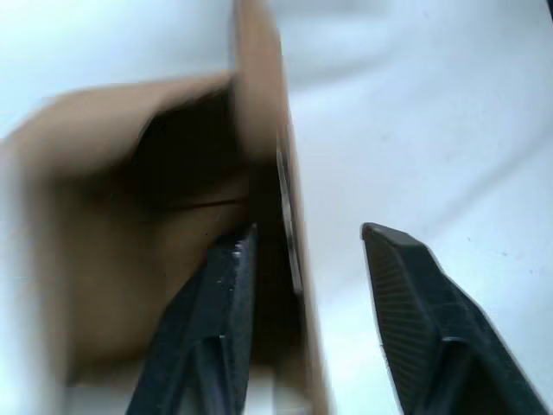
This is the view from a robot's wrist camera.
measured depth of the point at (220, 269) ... 2.7 inches
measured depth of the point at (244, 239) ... 3.1 inches
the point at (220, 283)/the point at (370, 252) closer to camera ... The point at (220, 283)
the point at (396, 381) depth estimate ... 2.9 inches
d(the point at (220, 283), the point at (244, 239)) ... 0.6 inches
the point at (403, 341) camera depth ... 2.7 inches
